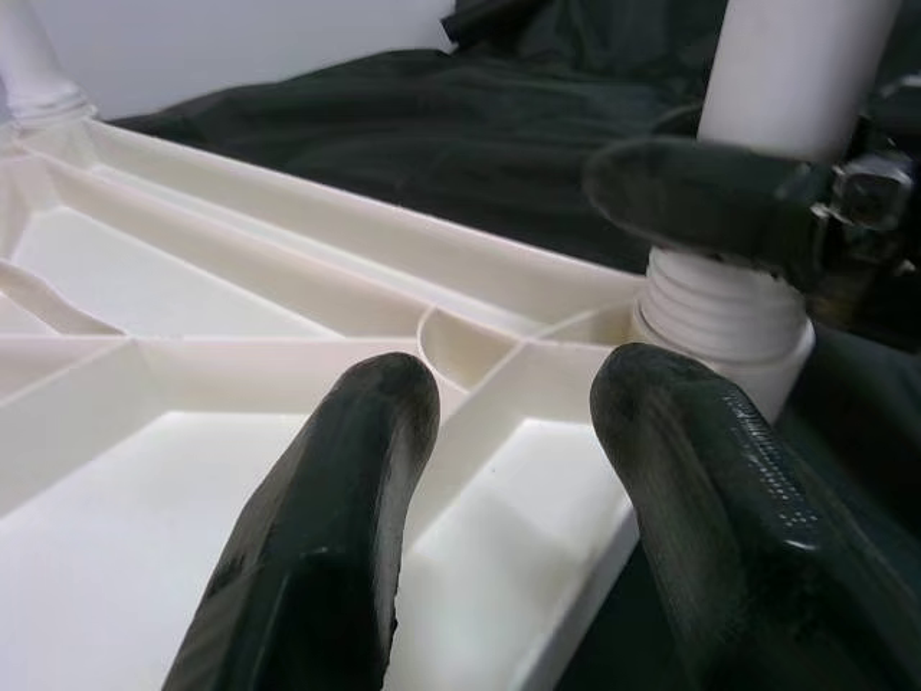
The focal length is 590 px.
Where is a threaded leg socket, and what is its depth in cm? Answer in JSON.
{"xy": [720, 317], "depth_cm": 14.9}
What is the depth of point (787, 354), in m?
0.158
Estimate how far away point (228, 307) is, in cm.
23.5
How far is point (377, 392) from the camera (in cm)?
8.0
